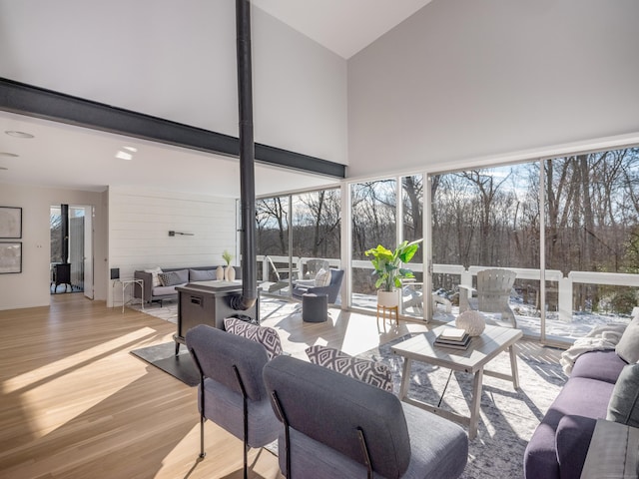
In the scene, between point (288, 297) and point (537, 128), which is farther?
point (288, 297)

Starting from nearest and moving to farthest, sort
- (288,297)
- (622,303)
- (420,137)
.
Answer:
(622,303)
(420,137)
(288,297)

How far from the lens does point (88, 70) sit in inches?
131

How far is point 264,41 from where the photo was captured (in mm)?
5059

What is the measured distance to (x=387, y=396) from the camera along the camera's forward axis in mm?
1267

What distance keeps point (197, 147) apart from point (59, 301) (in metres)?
6.43

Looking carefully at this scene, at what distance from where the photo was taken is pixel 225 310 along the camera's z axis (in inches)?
156

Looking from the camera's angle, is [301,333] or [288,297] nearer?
[301,333]

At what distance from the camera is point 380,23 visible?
576cm

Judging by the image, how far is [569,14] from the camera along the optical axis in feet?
13.6

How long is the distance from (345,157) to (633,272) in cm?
450

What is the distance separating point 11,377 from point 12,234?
16.5 feet

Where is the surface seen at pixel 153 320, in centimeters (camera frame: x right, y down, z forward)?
(-292, 143, 614)

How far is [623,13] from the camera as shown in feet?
12.5

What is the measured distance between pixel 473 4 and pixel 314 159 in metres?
3.18

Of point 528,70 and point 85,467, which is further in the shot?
point 528,70

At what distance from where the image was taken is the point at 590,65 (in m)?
4.02

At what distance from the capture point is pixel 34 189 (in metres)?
7.50

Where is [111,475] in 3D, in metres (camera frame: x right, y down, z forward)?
(-1.24, 1.41, 2.09)

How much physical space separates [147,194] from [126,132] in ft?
15.7

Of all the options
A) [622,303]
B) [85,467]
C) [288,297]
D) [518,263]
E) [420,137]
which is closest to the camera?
[85,467]

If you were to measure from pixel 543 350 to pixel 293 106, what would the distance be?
4851 mm

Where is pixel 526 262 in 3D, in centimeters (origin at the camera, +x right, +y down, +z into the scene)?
(276, 31, 466)
